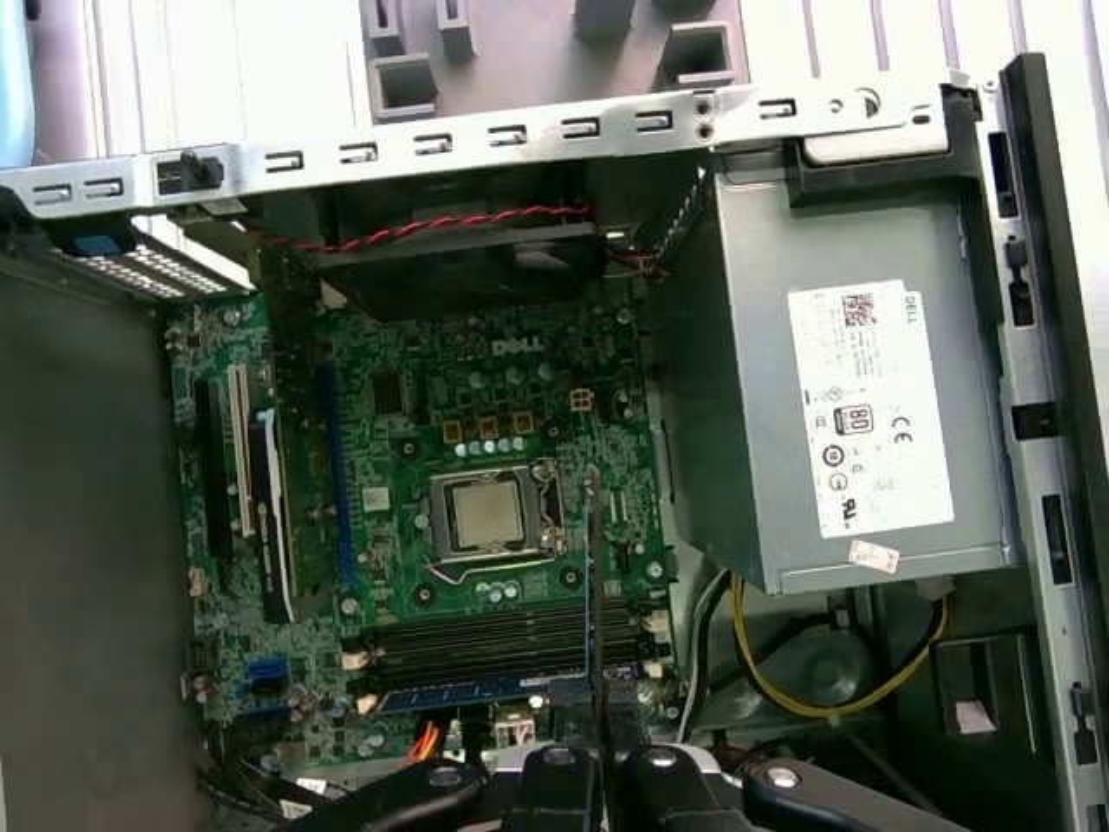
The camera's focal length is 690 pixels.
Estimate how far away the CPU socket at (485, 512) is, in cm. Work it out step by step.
Actual size ≈ 6.5 cm
Opposite edges: (432, 518), (560, 506)
Size in the image = sqrt((560 - 432)^2 + (518 - 506)^2) = 129 px
Distance = focal length * actual size / size in the image = 690 * 6.5 / 129 = 34.8 cm
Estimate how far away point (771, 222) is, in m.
0.22
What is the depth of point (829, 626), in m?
0.36
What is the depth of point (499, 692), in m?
0.33
